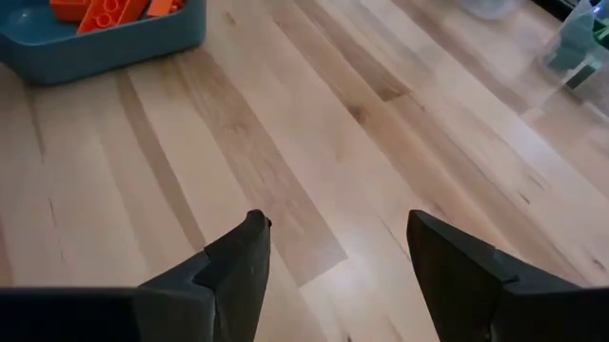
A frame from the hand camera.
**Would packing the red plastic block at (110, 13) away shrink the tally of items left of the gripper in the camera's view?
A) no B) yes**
B) yes

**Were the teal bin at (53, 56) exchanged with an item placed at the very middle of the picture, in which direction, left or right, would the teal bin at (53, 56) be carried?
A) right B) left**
A) right

